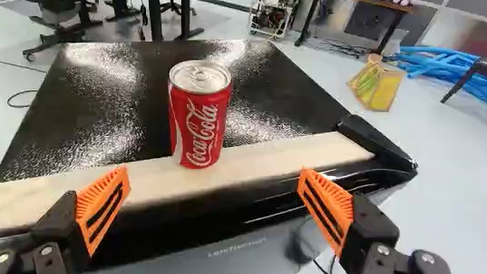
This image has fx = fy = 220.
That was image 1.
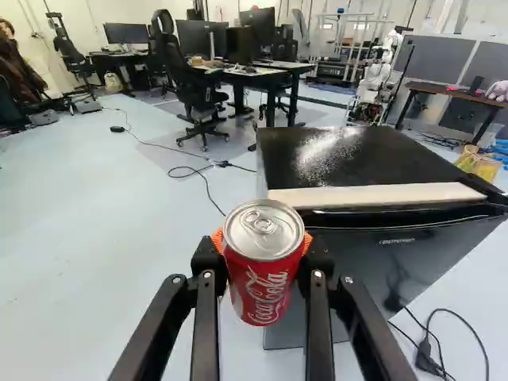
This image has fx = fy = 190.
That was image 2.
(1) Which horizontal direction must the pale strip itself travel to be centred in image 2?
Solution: Left
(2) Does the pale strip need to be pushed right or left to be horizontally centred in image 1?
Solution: Right
